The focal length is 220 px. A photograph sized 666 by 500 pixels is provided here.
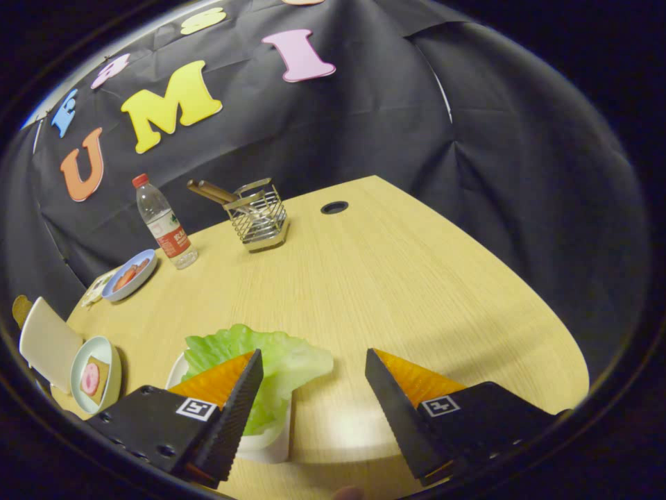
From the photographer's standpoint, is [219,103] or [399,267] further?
[219,103]

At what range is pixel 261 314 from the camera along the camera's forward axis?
23.0 centimetres

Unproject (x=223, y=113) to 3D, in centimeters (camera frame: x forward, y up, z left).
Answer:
(50.8, 49.7, 32.9)

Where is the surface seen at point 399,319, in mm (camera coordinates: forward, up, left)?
(183, -70, -59)

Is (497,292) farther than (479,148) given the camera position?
No

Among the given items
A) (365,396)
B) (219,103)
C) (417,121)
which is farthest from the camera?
(417,121)

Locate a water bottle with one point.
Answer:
[165, 223]

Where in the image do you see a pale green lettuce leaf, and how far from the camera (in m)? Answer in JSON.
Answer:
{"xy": [274, 361], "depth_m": 0.147}

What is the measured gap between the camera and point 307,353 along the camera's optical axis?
5.95 inches

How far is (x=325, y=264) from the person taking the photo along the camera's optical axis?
28.4 centimetres

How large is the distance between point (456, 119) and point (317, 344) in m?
0.802

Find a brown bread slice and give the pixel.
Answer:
[21,309]

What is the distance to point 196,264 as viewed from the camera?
38.7 centimetres

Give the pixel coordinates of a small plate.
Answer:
[97, 375]

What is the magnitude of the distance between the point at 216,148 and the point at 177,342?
642mm

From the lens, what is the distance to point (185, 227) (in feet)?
2.202

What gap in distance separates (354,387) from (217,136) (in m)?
0.769

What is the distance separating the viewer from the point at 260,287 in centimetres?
27.6

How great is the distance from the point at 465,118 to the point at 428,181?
313mm

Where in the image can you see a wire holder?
[259,215]

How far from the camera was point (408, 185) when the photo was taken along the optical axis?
72.5 cm

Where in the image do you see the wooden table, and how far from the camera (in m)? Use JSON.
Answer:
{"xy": [420, 292], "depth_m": 0.204}

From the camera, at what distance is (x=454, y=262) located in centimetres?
22.6
